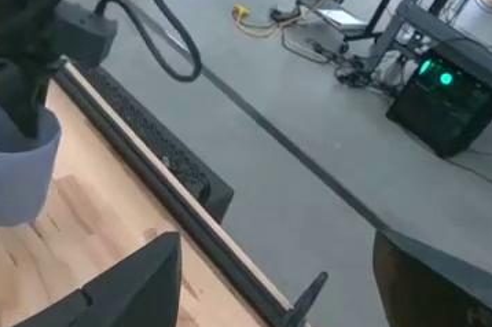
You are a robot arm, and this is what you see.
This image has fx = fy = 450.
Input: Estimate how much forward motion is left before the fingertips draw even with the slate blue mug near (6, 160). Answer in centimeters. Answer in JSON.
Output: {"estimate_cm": 24.6}
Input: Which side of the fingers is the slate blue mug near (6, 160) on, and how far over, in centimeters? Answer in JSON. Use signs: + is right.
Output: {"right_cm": -19.8}
